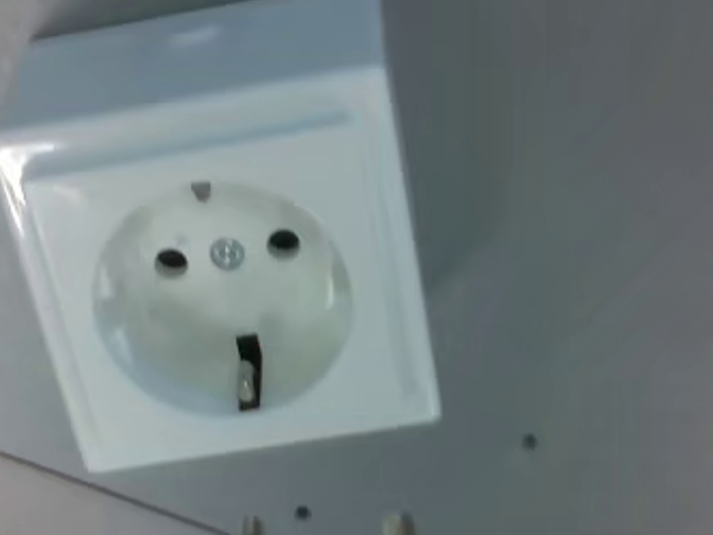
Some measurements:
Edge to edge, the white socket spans 2.2 in.
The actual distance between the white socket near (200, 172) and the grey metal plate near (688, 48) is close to 3.7 in.
